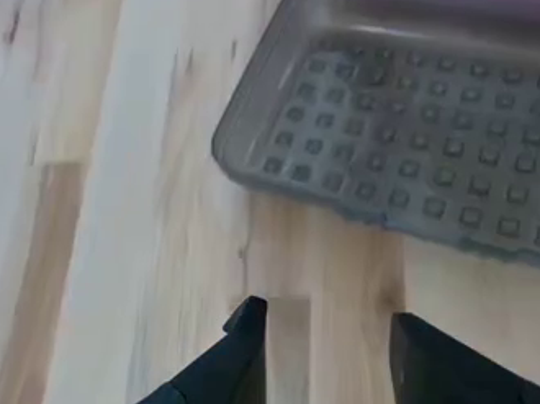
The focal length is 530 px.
Q: Operator question: how far should I jog the arm left/right and up/down to center on the lid near (488, 130), in metres? Reply in plain English.
A: To face the lid near (488, 130) head-on, the hand should translate 0.093 m right and 0.021 m up.
Q: Would the gripper still be short of the lid near (488, 130) after advancing 0.08 m in the direction it points?
A: yes
